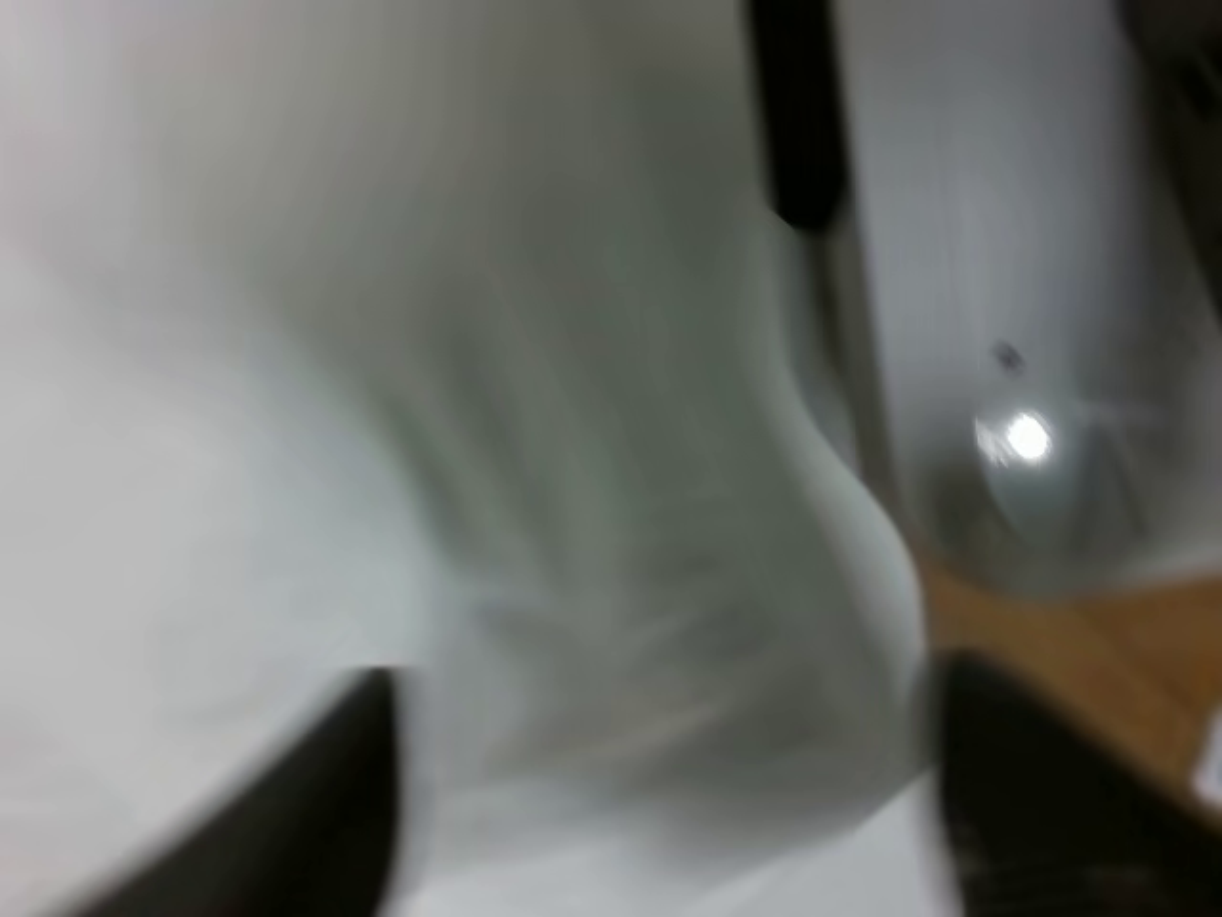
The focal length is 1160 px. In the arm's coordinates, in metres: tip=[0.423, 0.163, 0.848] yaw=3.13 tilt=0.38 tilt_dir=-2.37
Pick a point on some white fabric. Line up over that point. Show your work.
White fabric: pixel (392, 363)
Spot straight below the gripper: (478, 533)
Gap right in the image ≈ -0.015 m
Gap up in the image ≈ 0.035 m
Image right, in the arm's axes = (cos(yaw), sin(yaw)) = (cos(3.13), sin(3.13)) = (-1.000, 0.012)
Image up, in the arm's axes = (-sin(yaw), cos(yaw)) = (-0.012, -1.000)
Move = gap right * image right + gap up * image up = -0.015 * (-1.000, 0.012) + 0.035 * (-0.012, -1.000) = (0.015, -0.035) m
Target = tip + move = (0.423, 0.163) + (0.015, -0.035) = (0.438, 0.128) m
Distance to move = sqrt(0.015^2 + (-0.035)^2) = 0.038 m
Lined up before the move (within 0.02 m)? 0.038 >= 0.02, so no
